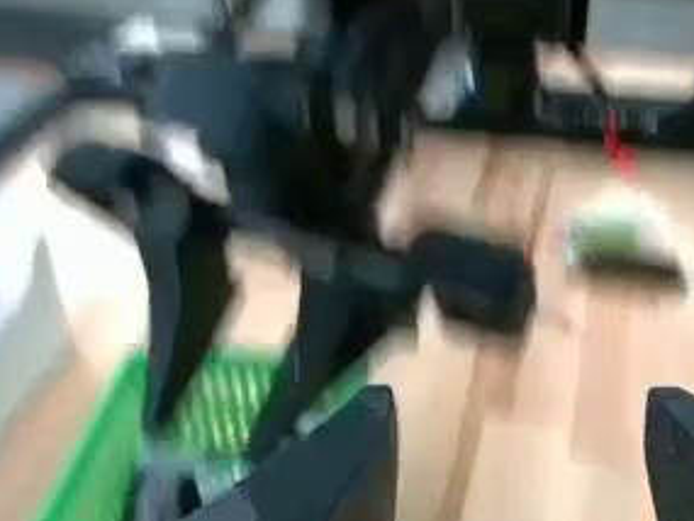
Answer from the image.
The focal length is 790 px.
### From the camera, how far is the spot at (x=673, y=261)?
466 mm

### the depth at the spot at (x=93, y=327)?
479 mm

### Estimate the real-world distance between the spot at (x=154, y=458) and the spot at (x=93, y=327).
143 mm

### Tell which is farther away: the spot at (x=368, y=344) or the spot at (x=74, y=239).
The spot at (x=74, y=239)

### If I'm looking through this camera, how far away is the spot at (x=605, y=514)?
339 mm

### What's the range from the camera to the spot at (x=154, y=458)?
359 mm

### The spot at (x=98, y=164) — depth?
315 mm

